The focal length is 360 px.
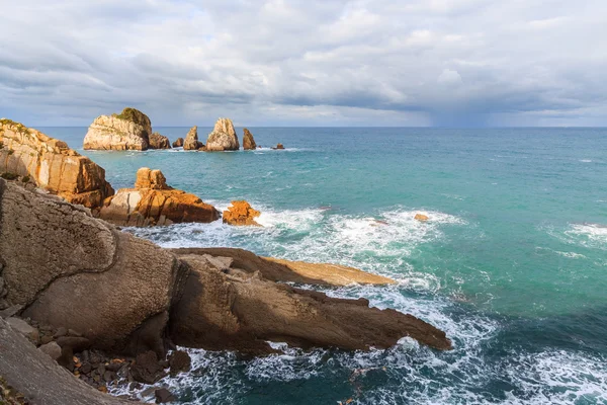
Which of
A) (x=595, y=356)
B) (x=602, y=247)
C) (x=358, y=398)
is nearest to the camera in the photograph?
(x=358, y=398)

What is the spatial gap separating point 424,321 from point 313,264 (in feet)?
27.3

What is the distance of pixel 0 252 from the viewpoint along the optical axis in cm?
1384

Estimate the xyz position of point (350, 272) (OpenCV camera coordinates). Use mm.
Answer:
(3111, 4649, 23594)

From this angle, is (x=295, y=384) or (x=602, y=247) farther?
(x=602, y=247)

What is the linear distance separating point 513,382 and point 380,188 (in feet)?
129

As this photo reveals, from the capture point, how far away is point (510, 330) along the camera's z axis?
60.3 ft

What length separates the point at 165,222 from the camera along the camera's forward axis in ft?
112

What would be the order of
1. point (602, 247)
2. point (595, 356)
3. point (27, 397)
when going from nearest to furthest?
1. point (27, 397)
2. point (595, 356)
3. point (602, 247)

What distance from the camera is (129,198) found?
3416cm

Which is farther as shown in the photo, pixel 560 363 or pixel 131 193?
pixel 131 193

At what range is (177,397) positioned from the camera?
13.3 meters

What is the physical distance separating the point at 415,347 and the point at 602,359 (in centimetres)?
838

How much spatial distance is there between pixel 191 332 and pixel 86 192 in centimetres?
2465

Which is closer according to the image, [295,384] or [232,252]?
[295,384]

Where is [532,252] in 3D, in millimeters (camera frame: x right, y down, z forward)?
(18273, 3994, 28453)

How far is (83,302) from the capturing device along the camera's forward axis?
1432 cm

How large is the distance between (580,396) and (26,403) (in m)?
18.5

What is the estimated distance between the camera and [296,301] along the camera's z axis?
1662cm

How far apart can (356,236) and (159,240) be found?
16865mm

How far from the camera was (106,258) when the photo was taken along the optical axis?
46.8ft

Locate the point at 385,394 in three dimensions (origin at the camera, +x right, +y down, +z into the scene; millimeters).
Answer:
(3206, 7455, 13875)

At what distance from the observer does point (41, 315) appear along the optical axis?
14.1 m
